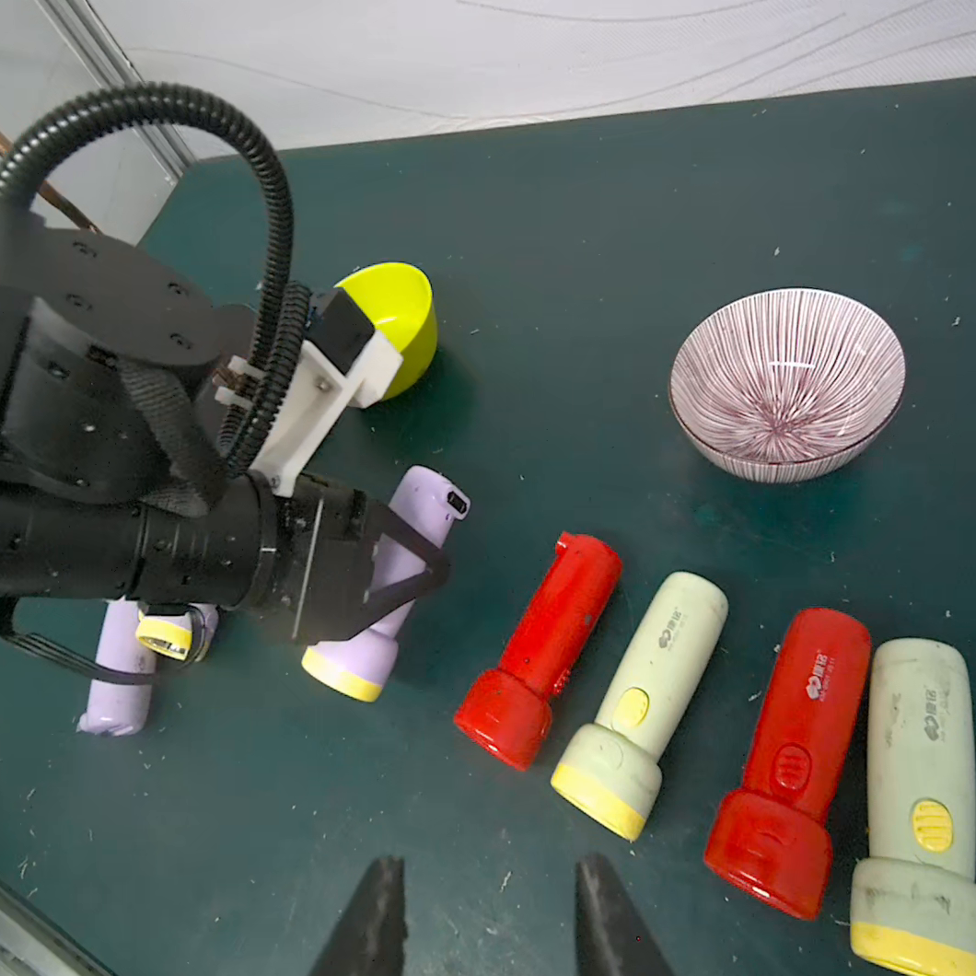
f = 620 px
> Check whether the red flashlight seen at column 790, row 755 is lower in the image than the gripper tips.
No.
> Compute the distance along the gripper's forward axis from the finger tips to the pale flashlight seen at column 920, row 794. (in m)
0.114 metres.
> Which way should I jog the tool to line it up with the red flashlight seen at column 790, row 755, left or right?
Right.
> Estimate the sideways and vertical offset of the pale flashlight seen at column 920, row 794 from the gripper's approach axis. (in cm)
Right by 17.1 centimetres, down by 10.4 centimetres.
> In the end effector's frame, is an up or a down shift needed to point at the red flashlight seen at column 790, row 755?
Down.
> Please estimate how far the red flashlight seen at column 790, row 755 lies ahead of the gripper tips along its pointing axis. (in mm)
135 millimetres.
